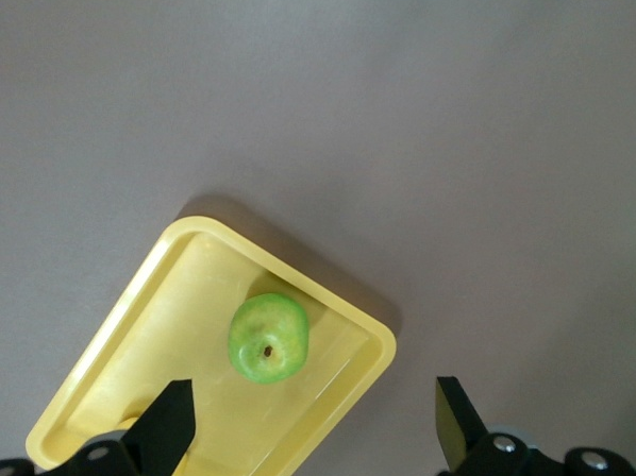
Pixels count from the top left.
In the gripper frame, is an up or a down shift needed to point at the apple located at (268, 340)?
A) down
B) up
A
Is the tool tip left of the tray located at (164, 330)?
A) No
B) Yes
A
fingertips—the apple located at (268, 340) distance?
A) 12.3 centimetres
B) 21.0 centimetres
B
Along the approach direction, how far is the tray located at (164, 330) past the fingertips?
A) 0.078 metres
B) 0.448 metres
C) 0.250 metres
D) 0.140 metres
C
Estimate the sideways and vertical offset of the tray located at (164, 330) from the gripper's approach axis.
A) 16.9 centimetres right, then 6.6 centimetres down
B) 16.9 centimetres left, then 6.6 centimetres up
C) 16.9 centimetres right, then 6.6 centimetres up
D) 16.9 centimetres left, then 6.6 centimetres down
D
